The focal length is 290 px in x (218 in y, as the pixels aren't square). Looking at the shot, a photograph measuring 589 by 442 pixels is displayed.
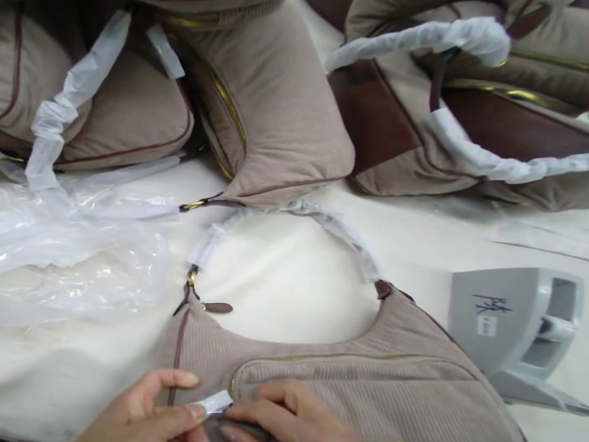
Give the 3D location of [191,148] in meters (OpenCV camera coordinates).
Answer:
(-0.158, -0.152, 0.447)

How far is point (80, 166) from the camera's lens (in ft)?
1.129

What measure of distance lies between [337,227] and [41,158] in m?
0.411

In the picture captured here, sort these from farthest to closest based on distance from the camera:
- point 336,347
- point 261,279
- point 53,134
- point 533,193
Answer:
1. point 533,193
2. point 261,279
3. point 336,347
4. point 53,134

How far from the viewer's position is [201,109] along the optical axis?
0.388m

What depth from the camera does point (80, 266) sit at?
1.010ft

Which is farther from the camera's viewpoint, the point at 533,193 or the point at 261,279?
the point at 533,193

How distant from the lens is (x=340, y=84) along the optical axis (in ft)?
1.800

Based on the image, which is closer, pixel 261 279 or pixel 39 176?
pixel 39 176

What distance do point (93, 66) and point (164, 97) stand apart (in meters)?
0.093

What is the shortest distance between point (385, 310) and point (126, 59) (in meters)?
0.495

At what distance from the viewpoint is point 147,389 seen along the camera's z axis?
0.650 ft

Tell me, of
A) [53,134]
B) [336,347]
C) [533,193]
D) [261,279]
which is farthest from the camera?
[533,193]

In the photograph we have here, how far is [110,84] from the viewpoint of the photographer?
0.309m

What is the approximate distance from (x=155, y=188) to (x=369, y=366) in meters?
0.403

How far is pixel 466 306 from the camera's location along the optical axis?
19.79 inches

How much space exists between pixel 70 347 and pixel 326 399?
0.269 metres

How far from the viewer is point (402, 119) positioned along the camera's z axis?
0.479 m

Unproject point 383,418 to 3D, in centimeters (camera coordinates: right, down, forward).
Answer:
(7.1, 21.6, 26.5)

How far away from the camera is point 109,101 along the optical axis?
0.313 m

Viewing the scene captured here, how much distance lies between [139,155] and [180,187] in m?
0.116

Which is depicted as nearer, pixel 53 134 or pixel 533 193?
pixel 53 134

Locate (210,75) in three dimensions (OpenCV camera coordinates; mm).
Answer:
(-101, -231, 356)
